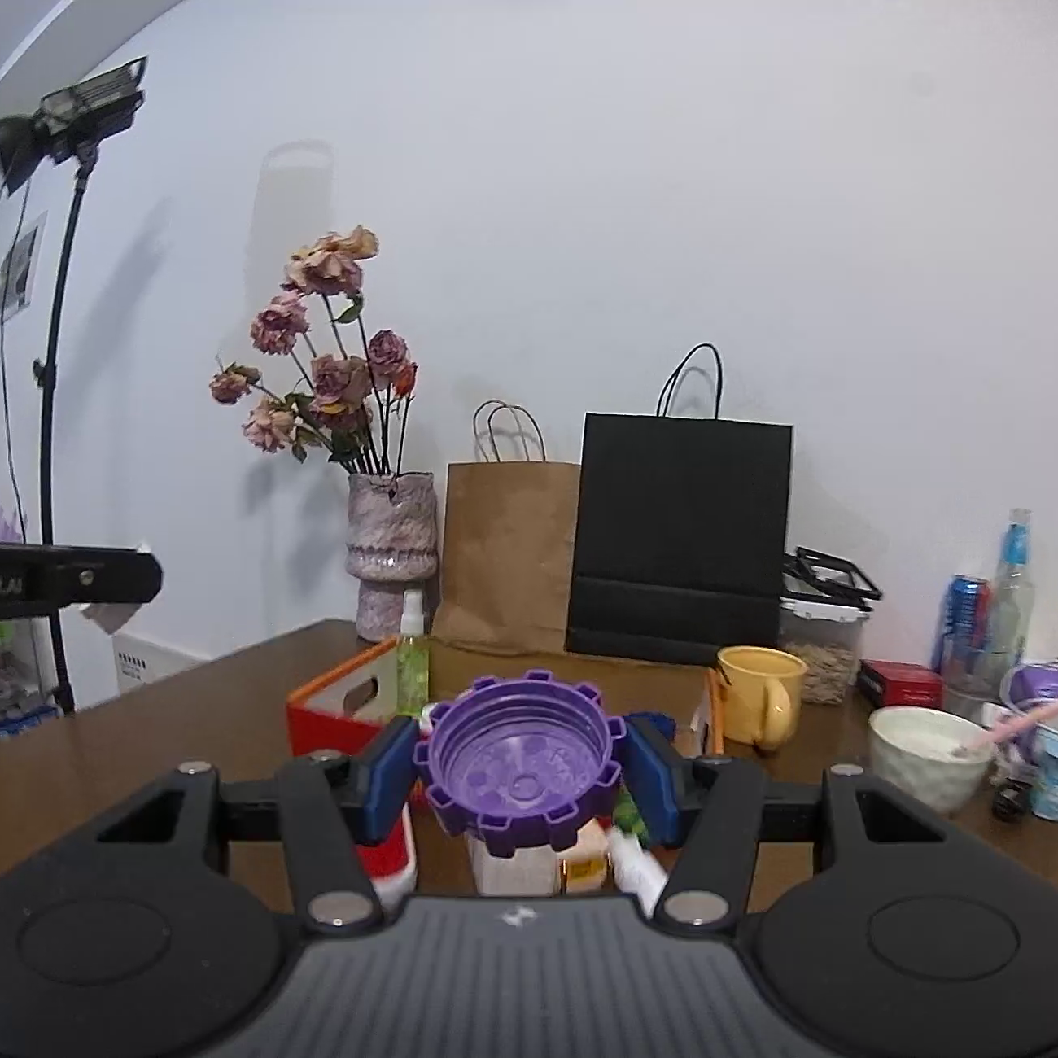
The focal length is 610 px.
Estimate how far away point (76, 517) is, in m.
1.299
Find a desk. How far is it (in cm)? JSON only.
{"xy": [195, 733], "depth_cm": 52.3}
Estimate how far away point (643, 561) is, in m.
0.712
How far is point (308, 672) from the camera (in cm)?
72.3
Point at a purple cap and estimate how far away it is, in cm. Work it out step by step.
Location: (521, 754)
Edge pixels: (420, 778), (619, 751)
Span in the image = sqrt((619 - 420)**2 + (778 - 751)**2) = 201 px
Real span ~ 4.2 cm
Depth = focal length * real span / span in the image = 610 * 4.2 / 201 = 12.7 cm
